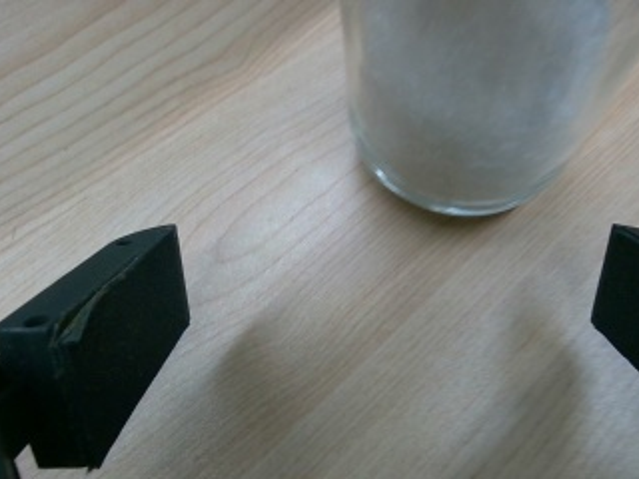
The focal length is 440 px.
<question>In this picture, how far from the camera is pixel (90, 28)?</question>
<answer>I'd say 0.19 meters.</answer>
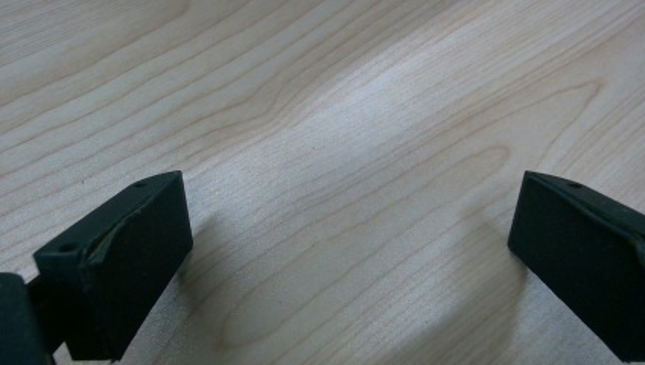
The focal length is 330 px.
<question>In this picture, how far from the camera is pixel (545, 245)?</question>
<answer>I'd say 0.08 meters.</answer>
